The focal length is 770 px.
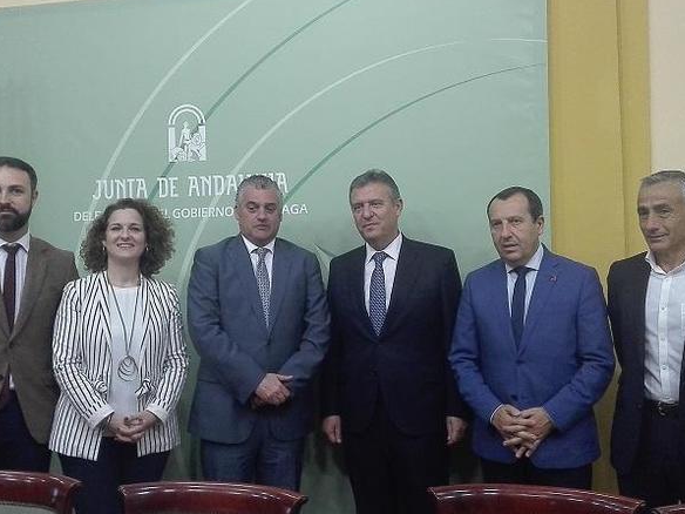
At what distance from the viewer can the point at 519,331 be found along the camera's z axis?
104 inches

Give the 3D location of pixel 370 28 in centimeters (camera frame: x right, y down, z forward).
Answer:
(12, -101, 341)

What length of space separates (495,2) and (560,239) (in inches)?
41.2

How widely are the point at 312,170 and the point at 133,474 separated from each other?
1523mm

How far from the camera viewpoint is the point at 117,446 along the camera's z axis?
266 centimetres

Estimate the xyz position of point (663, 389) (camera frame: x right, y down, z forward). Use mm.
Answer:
(1036, 427, 2509)

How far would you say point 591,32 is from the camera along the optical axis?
3274 mm

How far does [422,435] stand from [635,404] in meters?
0.73

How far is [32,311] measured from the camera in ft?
9.09

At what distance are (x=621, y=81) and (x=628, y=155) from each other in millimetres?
318

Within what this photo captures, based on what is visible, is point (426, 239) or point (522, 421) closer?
point (522, 421)

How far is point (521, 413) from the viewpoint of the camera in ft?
8.38

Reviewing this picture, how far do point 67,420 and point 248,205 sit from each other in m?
1.01

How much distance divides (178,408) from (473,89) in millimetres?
1950

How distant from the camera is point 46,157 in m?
3.69

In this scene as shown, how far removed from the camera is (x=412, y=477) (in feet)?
9.20

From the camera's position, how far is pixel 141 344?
2.64m

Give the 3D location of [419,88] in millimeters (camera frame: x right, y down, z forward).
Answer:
(334, -734, 3360)

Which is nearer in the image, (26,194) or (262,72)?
(26,194)

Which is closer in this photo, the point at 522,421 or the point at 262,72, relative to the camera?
the point at 522,421

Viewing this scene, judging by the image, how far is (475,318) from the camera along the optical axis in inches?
107
